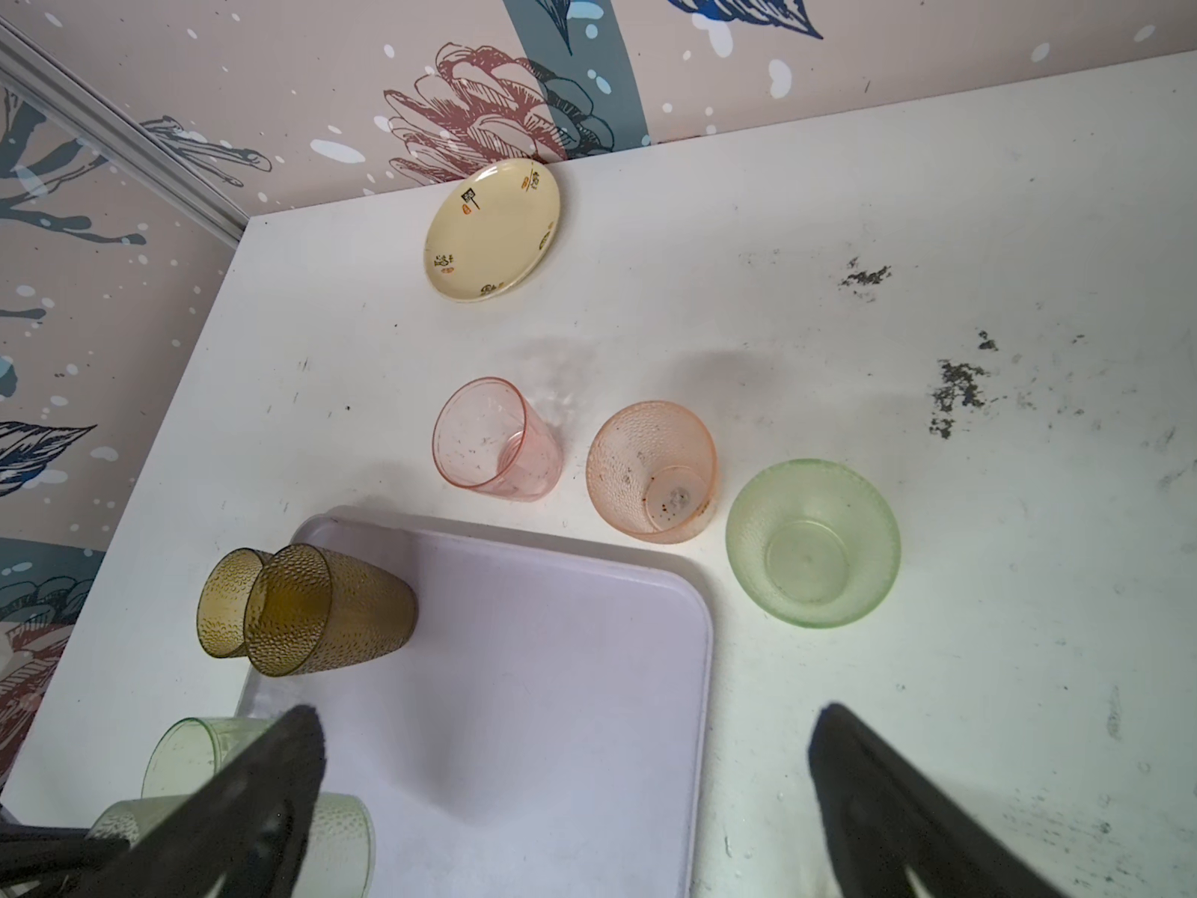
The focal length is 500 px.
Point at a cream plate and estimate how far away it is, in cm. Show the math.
Location: (488, 238)
Edges: (444, 294), (542, 164)
Size in the image = √((542 − 444)² + (294 − 164)²) = 163 px
True size ≈ 15.0 cm
Depth = focal length × true size ÷ size in the image = 500 × 15.0 ÷ 163 = 46.0 cm
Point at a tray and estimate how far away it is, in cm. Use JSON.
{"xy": [513, 740], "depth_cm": 33.7}
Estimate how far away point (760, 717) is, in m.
0.287
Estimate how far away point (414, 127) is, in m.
0.531
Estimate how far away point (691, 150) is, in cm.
43.6
